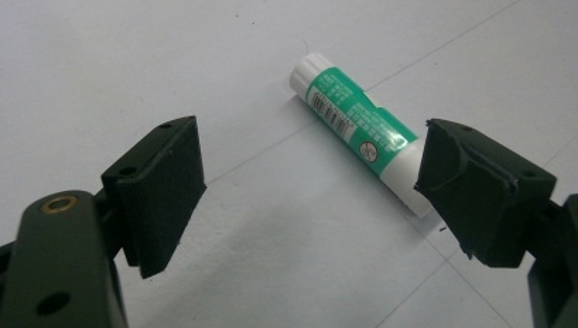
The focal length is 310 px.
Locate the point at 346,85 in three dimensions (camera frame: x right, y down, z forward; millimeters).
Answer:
(28, -38, 148)

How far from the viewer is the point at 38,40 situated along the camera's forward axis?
195mm

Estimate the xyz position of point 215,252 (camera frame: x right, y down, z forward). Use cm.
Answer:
(-3.1, 3.7, 13.0)

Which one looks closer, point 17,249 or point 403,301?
point 17,249

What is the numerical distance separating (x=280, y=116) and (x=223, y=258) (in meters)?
0.080

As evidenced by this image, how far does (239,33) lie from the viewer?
203mm

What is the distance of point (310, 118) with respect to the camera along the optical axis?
0.553 ft

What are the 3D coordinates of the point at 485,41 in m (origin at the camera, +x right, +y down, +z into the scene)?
(0.132, -0.082, 0.205)

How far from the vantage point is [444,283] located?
0.125 metres

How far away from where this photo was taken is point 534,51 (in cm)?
20.1

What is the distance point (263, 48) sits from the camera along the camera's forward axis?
0.642 ft

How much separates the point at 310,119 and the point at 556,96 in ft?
0.488

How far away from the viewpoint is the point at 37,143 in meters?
0.155

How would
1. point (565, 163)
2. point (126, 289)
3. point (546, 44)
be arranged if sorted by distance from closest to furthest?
point (126, 289)
point (565, 163)
point (546, 44)

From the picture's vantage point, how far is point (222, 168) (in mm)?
151

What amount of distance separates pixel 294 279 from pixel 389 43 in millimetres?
161

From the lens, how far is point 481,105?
17.5 centimetres

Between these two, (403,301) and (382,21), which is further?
(382,21)

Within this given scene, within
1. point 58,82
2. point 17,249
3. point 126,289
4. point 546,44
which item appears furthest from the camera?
point 546,44

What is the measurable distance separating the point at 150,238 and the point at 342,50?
167mm

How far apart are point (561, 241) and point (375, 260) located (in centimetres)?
7.5

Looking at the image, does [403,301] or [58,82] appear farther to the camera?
[58,82]
